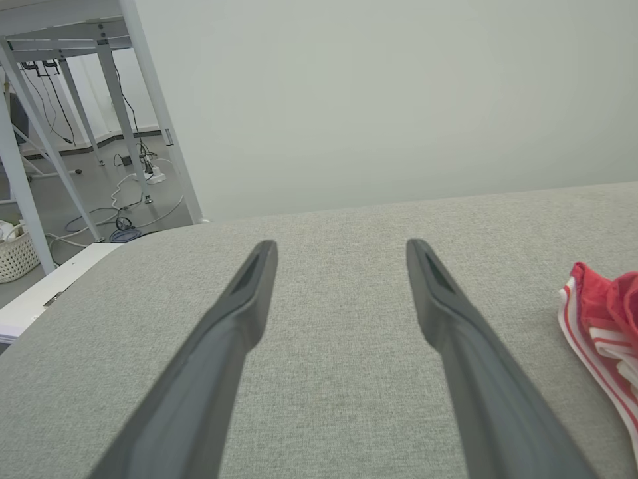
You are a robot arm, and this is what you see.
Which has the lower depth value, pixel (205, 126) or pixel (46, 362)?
pixel (46, 362)
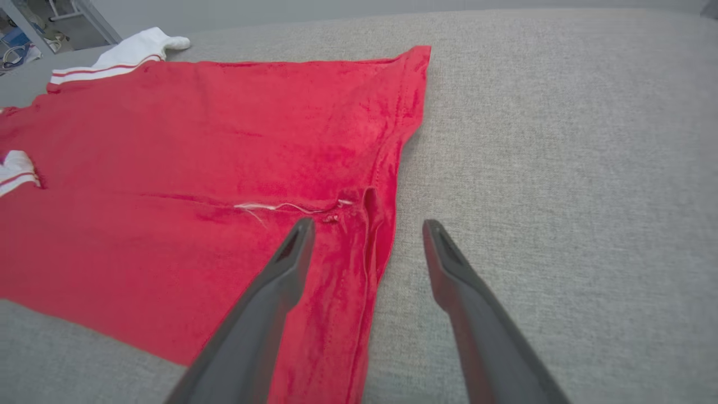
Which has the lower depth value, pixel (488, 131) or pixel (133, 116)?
pixel (488, 131)
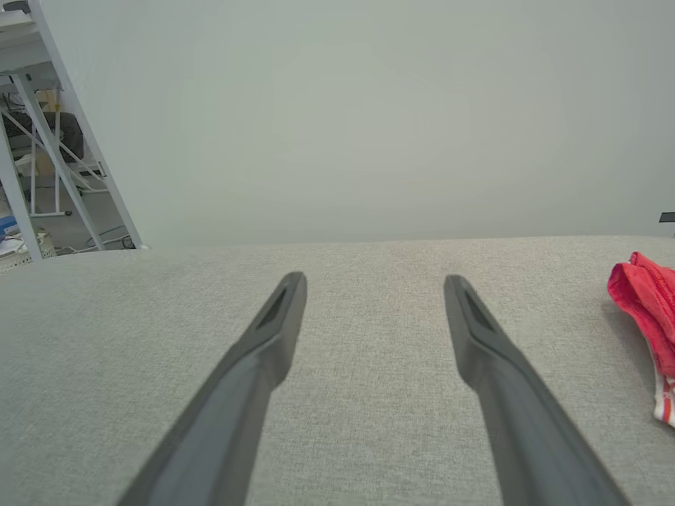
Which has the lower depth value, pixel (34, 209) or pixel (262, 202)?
pixel (262, 202)
